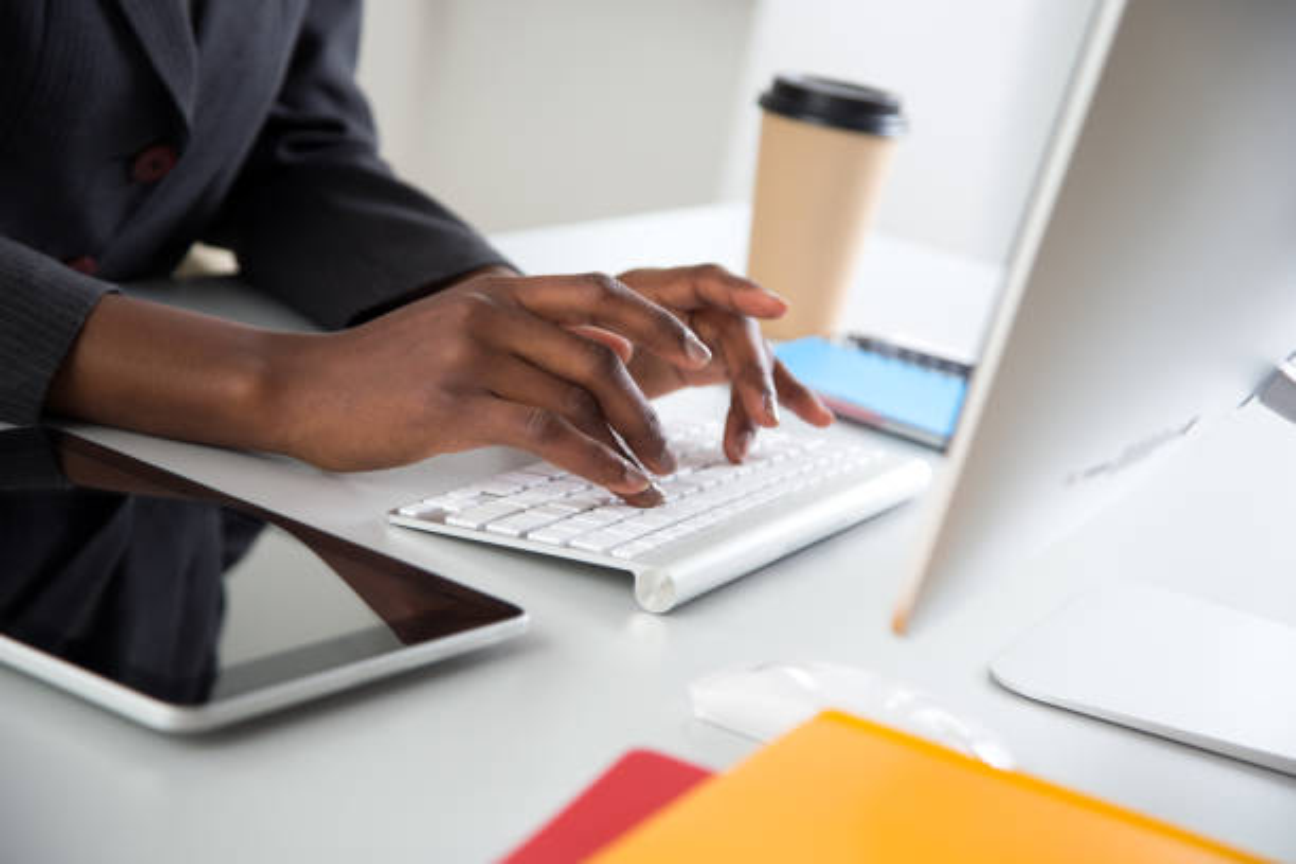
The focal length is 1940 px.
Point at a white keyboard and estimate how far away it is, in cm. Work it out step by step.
Pixel: (693, 509)
Edges: (392, 522), (926, 483)
Size in the image = √((926 - 392)² + (522 - 483)²) = 535 px
Physical size ≈ 23.2 cm
Distance from the camera = focal length × physical size / size in the image = 1940 × 23.2 / 535 = 84.1 cm
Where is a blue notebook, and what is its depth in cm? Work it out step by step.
Pixel: (882, 384)
Edges: (776, 350), (960, 409)
Size in the image = √((960 - 776)² + (409 - 350)²) = 193 px
Physical size ≈ 11.2 cm
Distance from the camera = focal length × physical size / size in the image = 1940 × 11.2 / 193 = 112.6 cm
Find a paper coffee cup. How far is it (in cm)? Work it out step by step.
Pixel: (816, 193)
Edges: (793, 337), (837, 81)
Size in the image = √((837 - 793)² + (337 - 81)²) = 260 px
Physical size ≈ 16.2 cm
Distance from the camera = focal length × physical size / size in the image = 1940 × 16.2 / 260 = 120.9 cm
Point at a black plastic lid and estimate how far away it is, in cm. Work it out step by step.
Pixel: (835, 104)
Edges: (761, 94), (907, 123)
Size in the image = √((907 - 761)² + (123 - 94)²) = 149 px
Physical size ≈ 9.0 cm
Distance from the camera = focal length × physical size / size in the image = 1940 × 9.0 / 149 = 117.2 cm
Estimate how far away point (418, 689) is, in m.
0.72
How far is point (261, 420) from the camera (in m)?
0.86
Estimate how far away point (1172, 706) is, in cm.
80.4
